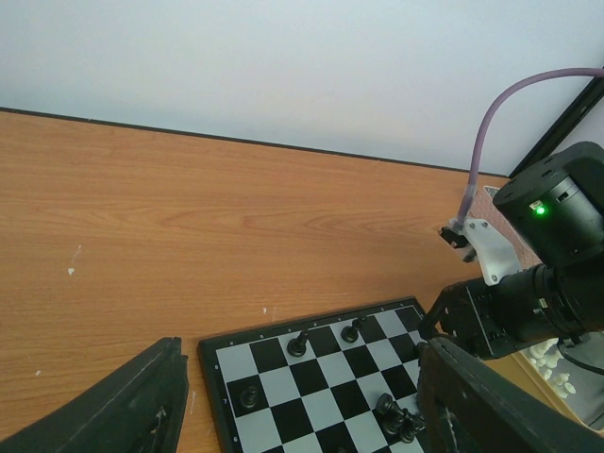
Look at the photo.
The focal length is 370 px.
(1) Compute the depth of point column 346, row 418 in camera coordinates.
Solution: About 0.339 m from the camera.
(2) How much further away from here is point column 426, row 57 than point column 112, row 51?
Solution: I'd say 0.118 m.
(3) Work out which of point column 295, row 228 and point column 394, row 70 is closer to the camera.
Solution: Point column 295, row 228 is nearer.
